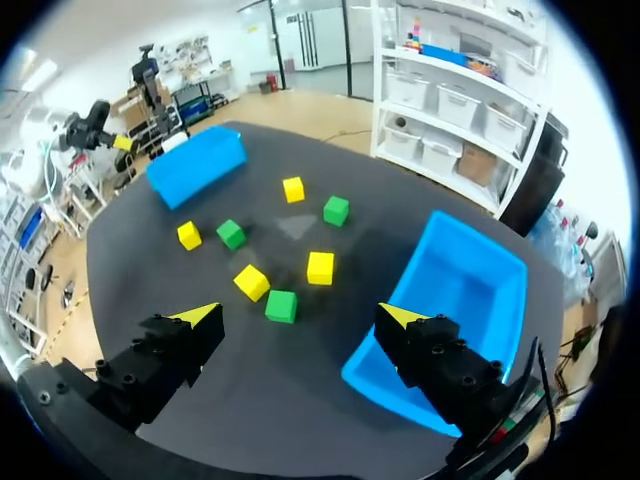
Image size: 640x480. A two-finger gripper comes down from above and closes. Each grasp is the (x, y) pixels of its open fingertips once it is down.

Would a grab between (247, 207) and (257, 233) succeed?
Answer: No

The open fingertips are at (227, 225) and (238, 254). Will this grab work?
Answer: Yes

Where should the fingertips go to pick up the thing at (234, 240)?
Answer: [[212, 242], [251, 226]]

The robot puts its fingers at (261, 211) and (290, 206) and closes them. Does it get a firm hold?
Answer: No

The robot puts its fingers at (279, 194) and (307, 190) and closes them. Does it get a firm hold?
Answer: Yes

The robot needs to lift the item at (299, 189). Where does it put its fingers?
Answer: [[280, 196], [308, 190]]

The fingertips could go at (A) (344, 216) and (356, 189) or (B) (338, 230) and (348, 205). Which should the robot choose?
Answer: B

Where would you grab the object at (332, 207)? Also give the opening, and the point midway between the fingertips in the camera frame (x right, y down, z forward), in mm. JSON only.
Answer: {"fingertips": [[322, 210], [352, 220]], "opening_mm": 52, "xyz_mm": [47, -30, 334]}

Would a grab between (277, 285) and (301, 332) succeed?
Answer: Yes

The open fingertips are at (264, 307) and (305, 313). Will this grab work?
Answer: Yes

